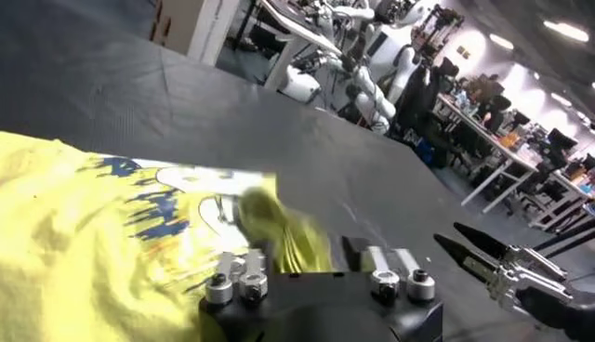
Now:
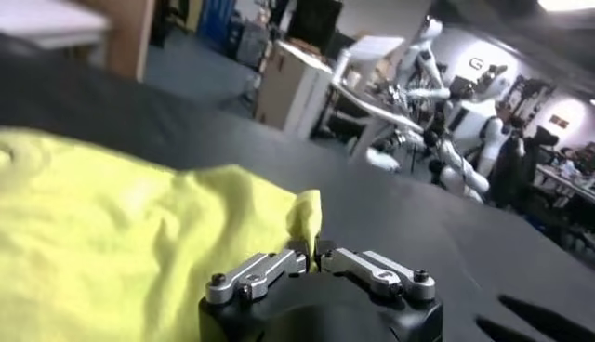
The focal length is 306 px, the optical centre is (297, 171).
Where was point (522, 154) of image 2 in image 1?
[426, 84]
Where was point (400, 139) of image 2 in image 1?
[321, 60]
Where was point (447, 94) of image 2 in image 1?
[371, 15]
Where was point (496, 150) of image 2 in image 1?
[406, 78]
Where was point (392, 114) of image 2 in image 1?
[313, 34]
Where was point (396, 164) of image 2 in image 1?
[317, 85]
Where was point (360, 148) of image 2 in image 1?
[279, 67]
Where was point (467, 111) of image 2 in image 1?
[385, 37]
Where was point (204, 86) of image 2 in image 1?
out of view
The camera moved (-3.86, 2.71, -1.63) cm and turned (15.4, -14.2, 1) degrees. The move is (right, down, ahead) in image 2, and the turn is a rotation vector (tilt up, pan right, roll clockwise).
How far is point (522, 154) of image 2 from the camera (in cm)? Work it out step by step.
Same point in image 1: (426, 84)
Lens distortion: small
With the camera's turn undone = (426, 84) rotated by (-15.4, 14.2, -1) degrees = (519, 159)
Parallax in y = 159 - 154 = 5 px, too small to triangulate
Depth by eye ~ 209.0 cm
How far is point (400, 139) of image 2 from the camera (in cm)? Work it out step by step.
Same point in image 1: (321, 60)
Lens distortion: small
With the camera's turn undone = (321, 60) rotated by (-15.4, 14.2, -1) degrees = (396, 143)
Parallax in x = 396 - 400 = -4 px, too small to triangulate
Depth by eye ~ 224.0 cm
